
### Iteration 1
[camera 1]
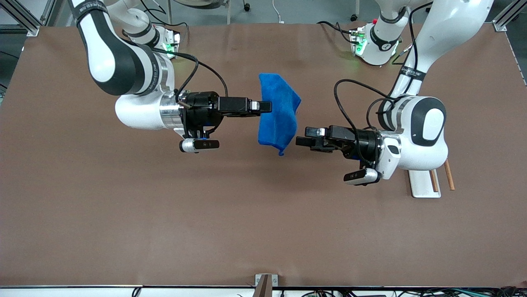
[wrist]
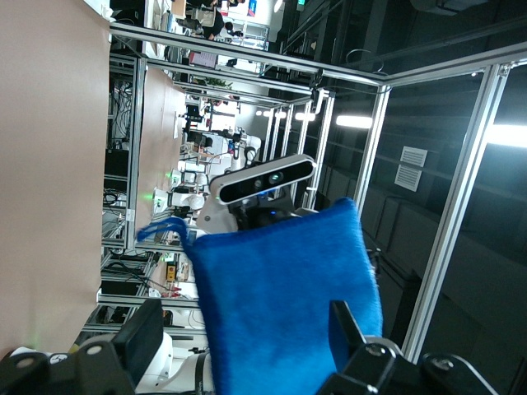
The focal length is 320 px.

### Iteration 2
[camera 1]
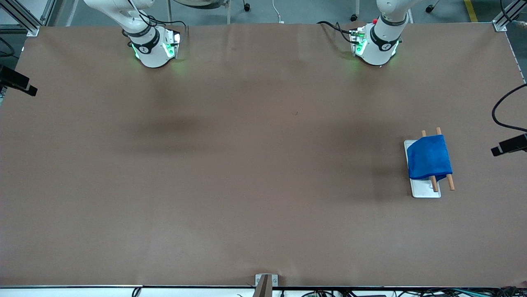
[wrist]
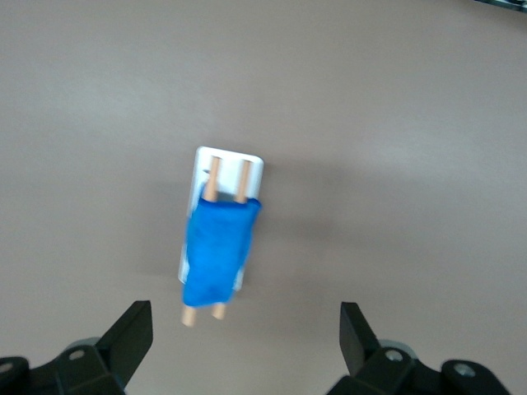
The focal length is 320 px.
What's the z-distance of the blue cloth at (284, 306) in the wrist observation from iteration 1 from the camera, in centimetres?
19.7 cm
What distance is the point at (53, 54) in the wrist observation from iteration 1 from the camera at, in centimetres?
82.6 cm
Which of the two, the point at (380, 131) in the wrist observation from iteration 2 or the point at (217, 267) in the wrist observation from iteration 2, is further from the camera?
the point at (380, 131) in the wrist observation from iteration 2
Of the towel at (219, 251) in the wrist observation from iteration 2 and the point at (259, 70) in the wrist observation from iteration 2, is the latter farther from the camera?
yes
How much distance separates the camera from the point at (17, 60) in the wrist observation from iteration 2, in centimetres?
47.9 cm
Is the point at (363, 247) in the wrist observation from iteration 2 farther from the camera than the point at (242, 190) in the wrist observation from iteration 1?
yes
